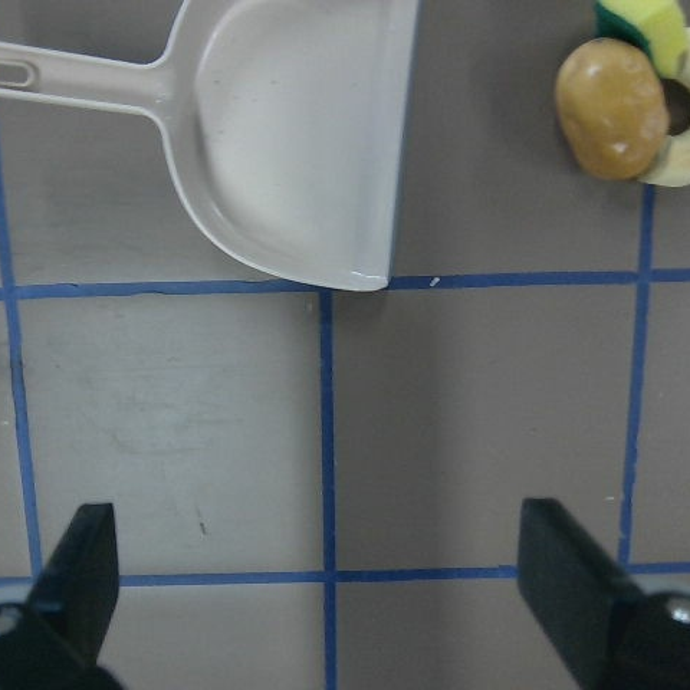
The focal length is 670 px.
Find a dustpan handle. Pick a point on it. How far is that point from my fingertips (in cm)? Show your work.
Where the fingertips would meet: at (317, 506), depth ≈ 15.9 cm
Dustpan handle: at (42, 75), depth ≈ 40.4 cm
Forward = object depth - fingertip depth = 40.4 - 15.9 = 24.5 cm
Right of the fingertips ≈ -14.8 cm
Down from the fingertips ≈ -20.0 cm
Total distance = √(forward² + right² + down²) = √(24.5² + (-14.8)² + (-20.0)²) = 34.9 cm
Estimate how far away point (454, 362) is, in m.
0.515
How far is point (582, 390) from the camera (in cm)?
51.9
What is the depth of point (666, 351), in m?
0.514
